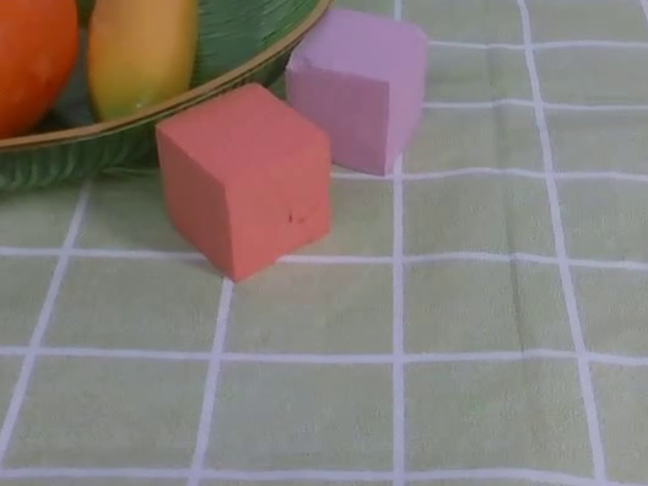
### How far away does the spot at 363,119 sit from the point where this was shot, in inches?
13.4

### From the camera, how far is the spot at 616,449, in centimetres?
26.7

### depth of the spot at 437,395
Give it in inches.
11.1

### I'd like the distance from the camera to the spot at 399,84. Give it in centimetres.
33.5

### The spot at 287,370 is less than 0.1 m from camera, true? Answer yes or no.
no

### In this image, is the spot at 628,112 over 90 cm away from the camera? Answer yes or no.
no

